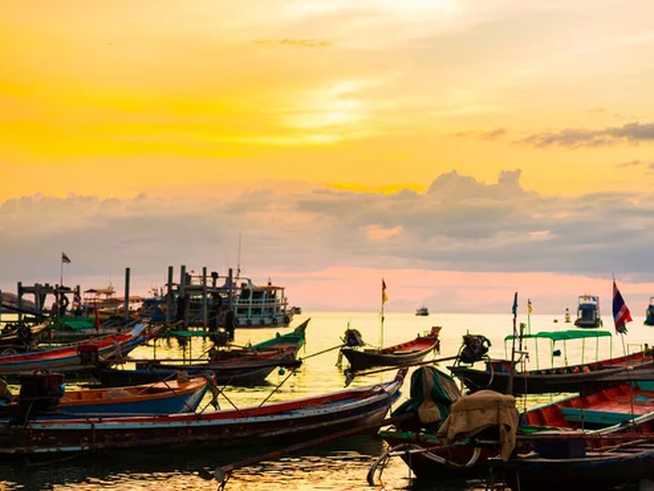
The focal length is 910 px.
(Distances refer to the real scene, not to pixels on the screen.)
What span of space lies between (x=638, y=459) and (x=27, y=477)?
571 inches

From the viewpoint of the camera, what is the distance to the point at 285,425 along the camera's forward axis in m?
26.2

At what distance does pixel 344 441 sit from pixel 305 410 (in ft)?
6.84

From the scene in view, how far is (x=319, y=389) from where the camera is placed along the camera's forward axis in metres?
46.5

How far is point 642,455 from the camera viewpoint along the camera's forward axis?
65.2 feet

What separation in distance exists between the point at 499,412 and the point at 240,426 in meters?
9.39

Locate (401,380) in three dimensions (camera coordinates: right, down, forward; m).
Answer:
(2.61, 4.74, 31.77)

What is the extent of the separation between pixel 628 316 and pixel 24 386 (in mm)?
27073

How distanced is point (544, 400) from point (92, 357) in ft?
68.1

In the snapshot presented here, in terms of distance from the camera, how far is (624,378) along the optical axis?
2339 cm

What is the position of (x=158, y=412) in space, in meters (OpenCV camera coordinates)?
(-5.30, 5.24, 28.60)

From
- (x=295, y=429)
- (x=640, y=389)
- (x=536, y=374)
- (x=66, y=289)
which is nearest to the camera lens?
(x=295, y=429)

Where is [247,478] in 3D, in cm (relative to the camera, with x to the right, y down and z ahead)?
(-199, 583, 2268)

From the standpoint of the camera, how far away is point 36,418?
79.1 feet

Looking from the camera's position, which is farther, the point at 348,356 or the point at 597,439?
the point at 348,356

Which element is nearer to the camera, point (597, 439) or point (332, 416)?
point (597, 439)

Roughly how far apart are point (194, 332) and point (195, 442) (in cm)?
2857

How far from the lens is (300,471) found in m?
23.5

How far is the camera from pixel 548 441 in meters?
19.0

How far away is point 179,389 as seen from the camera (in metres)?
29.4

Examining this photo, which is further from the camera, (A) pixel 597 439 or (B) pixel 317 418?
(B) pixel 317 418

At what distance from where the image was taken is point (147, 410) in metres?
28.2

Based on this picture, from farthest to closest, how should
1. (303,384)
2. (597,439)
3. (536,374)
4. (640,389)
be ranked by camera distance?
1. (303,384)
2. (536,374)
3. (640,389)
4. (597,439)
